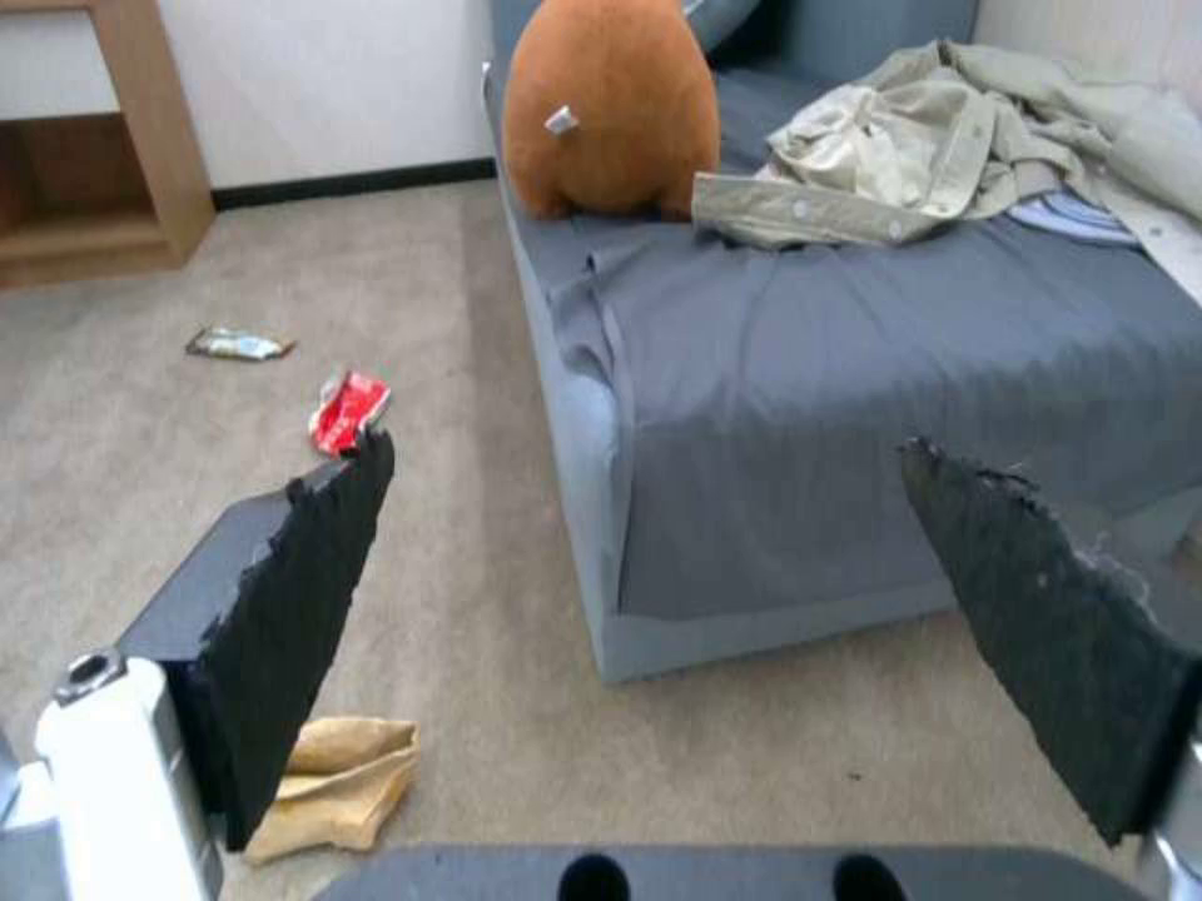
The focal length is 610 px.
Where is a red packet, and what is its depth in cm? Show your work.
Position in the image: (352, 396)
Edge pixels: (325, 454), (365, 375)
Span in pixels = sqrt((365 - 325)**2 + (454 - 375)**2) = 89 px
True span ~ 15.2 cm
Depth = focal length * true span / span in pixels = 610 * 15.2 / 89 = 104.2 cm
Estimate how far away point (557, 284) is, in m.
0.64
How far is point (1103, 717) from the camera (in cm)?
8.0
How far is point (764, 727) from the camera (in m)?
0.68
